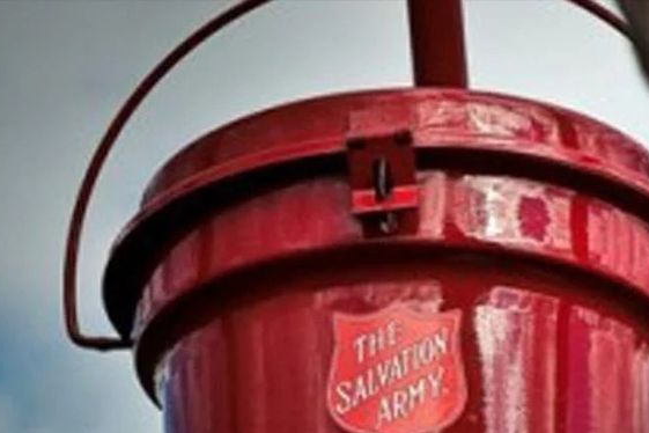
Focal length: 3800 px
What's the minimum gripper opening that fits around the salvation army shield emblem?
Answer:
0.06m
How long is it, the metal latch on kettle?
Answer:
0.05m
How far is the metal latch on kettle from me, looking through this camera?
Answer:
1.50m
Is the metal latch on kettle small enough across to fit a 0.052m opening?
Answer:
Yes
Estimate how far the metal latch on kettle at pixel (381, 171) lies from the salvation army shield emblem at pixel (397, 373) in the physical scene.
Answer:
0.08m
